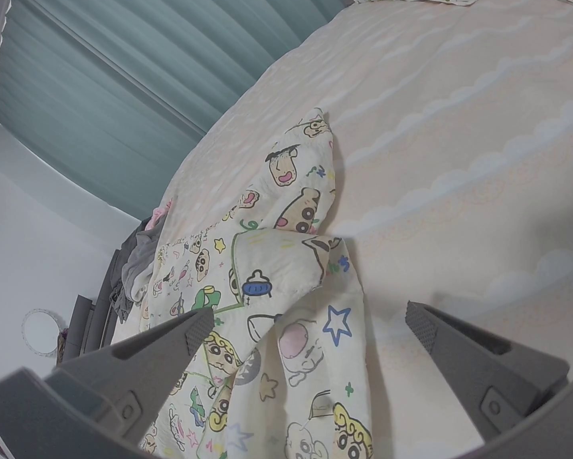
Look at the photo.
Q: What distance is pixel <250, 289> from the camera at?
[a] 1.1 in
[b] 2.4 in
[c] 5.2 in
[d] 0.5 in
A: c
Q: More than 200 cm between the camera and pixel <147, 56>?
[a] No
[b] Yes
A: a
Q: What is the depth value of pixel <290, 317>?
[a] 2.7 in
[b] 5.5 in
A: b
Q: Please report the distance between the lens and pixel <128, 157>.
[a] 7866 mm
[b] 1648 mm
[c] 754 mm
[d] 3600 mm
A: b
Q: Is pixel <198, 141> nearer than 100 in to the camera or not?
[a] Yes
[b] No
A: a
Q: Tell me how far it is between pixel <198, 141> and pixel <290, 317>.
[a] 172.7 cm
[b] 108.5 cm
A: a
